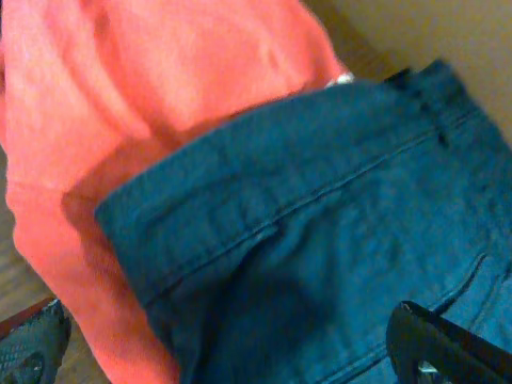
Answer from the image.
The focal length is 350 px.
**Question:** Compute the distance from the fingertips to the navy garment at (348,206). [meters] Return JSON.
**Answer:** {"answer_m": 0.064}

